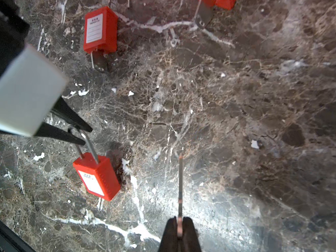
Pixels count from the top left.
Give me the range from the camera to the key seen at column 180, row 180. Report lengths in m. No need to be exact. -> 0.17m
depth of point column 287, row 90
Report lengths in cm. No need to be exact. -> 14cm
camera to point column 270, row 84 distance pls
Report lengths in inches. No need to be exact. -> 6in
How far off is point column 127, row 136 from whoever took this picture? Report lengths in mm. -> 215mm
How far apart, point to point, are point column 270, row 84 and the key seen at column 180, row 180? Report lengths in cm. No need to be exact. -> 12cm
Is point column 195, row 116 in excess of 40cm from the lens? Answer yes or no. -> no
